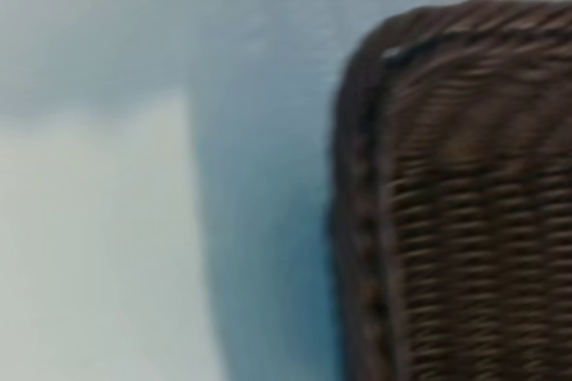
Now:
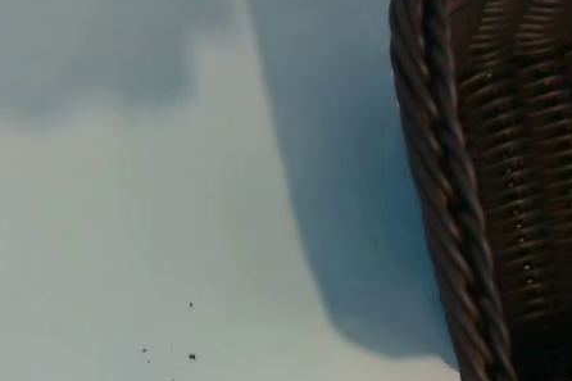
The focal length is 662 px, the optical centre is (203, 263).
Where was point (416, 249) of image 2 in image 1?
[324, 341]
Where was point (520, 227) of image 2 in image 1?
[425, 334]
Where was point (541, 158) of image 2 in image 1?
[452, 269]
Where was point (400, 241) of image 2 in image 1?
[310, 331]
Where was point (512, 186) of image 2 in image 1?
[420, 293]
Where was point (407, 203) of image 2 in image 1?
[321, 294]
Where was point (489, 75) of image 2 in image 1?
[410, 182]
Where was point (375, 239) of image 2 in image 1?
[286, 325]
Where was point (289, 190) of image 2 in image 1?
[207, 263]
